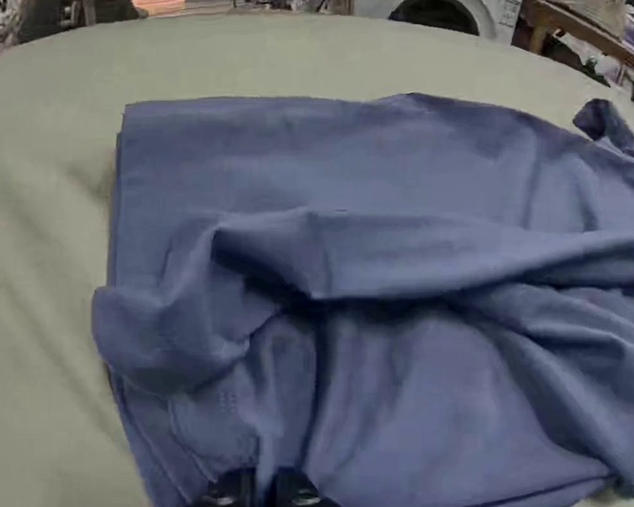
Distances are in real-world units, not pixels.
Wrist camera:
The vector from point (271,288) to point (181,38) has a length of 0.50 m.
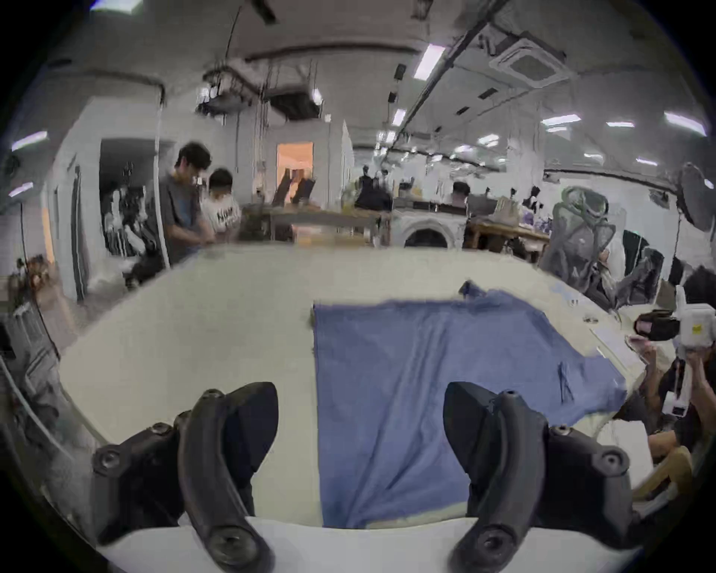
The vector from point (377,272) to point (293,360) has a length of 0.51 m.
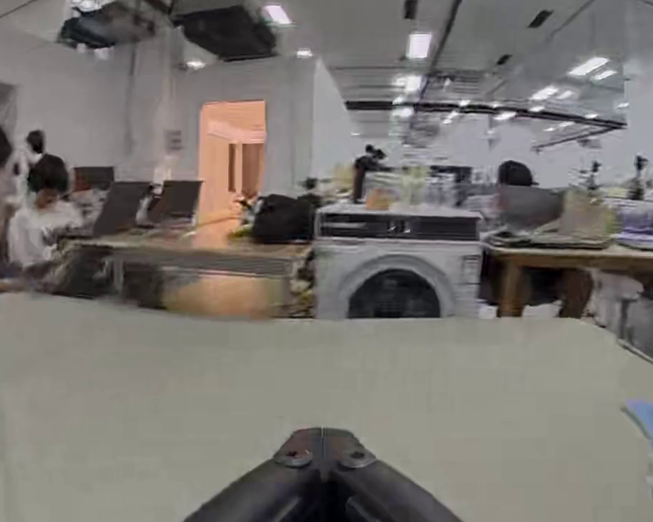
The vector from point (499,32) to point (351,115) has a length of 3.75 m.
